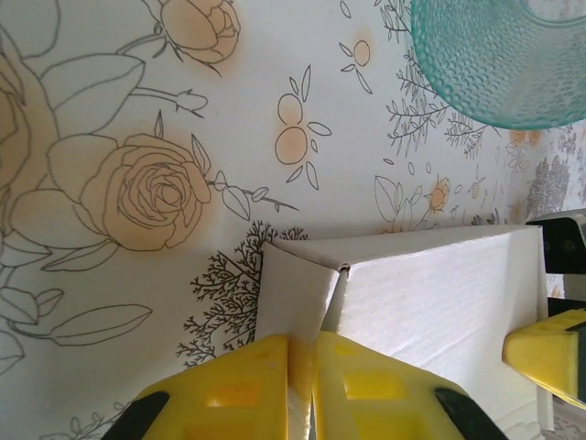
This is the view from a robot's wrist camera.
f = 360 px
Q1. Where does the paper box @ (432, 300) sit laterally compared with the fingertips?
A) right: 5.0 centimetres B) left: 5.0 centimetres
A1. A)

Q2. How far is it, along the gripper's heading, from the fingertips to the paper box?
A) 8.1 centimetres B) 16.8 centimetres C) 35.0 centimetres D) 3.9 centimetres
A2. D)

